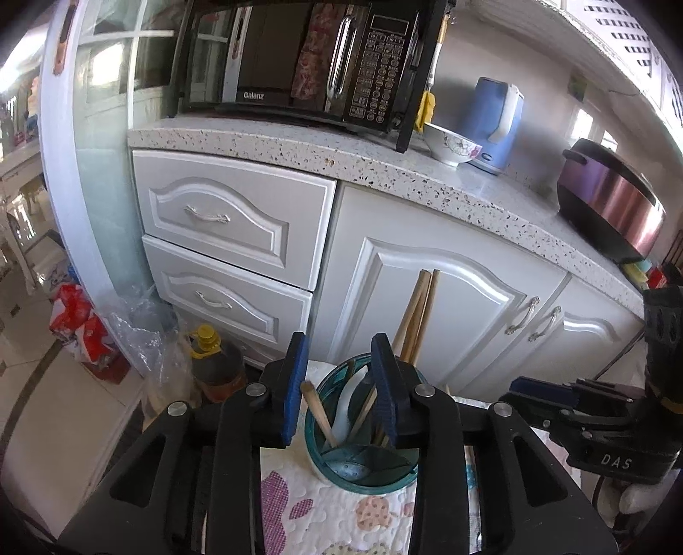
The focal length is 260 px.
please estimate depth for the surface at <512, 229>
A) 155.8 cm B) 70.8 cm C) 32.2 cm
C) 32.2 cm
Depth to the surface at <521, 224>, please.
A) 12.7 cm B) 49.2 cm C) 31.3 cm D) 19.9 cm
C) 31.3 cm
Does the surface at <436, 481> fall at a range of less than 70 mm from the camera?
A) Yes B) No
A) Yes
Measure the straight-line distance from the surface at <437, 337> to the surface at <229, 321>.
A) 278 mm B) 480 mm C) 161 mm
B) 480 mm
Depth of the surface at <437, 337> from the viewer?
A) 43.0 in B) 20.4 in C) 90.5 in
B) 20.4 in
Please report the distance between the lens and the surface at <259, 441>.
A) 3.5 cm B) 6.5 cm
B) 6.5 cm
